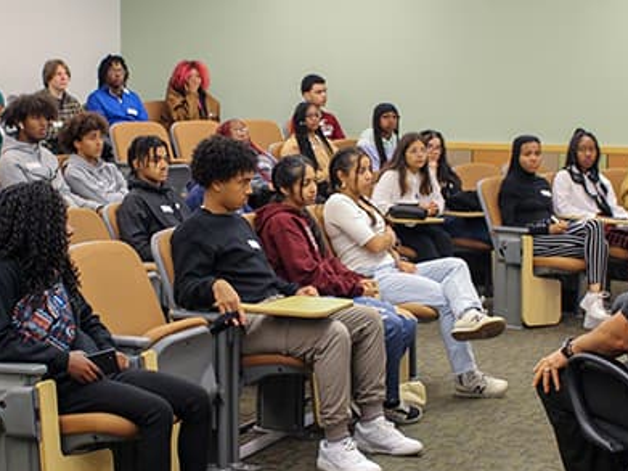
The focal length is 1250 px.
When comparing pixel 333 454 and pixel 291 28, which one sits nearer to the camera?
pixel 333 454

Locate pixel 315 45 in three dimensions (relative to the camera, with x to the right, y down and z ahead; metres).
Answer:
(0.01, -1.56, 10.31)

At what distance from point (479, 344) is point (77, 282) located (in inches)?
123

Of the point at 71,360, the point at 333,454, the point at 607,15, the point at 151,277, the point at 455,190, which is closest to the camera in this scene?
the point at 71,360

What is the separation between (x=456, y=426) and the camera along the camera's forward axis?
473 cm

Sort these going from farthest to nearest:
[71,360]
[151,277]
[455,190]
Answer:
1. [455,190]
2. [151,277]
3. [71,360]

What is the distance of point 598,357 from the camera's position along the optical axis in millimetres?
3164

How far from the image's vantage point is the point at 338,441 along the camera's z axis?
13.6ft

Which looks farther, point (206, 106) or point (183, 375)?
point (206, 106)

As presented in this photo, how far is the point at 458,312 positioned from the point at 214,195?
1298mm

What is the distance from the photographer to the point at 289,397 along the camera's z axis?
15.0ft

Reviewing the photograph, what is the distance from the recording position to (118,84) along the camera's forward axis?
9234mm

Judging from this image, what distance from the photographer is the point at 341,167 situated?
213 inches

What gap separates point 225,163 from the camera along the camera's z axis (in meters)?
4.32

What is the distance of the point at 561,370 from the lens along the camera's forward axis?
333 centimetres

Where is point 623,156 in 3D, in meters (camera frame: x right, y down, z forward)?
(2.28, -0.58, 9.22)

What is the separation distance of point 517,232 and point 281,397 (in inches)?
104

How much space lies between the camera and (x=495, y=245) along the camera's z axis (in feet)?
22.8

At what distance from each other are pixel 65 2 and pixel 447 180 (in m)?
4.26

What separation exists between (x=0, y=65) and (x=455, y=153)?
11.7ft

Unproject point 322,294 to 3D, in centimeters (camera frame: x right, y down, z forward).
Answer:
(3, 22, 471)

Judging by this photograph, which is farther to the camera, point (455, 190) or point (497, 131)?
point (497, 131)

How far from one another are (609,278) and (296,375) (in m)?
3.32
